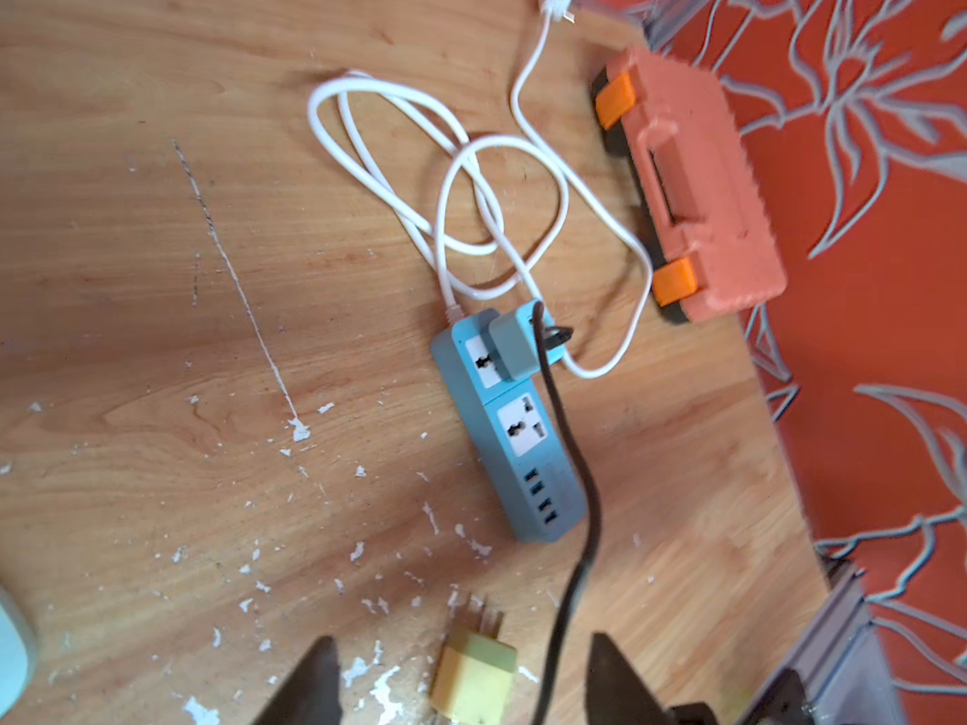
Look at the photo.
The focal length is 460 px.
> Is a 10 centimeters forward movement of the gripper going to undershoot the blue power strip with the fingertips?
yes
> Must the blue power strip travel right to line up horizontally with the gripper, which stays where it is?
no
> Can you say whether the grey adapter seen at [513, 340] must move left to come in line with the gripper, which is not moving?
yes
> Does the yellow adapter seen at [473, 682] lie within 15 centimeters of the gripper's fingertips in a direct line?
no
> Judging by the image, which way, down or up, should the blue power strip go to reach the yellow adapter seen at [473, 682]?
down
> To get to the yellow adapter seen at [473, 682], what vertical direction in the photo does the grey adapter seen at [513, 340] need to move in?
down
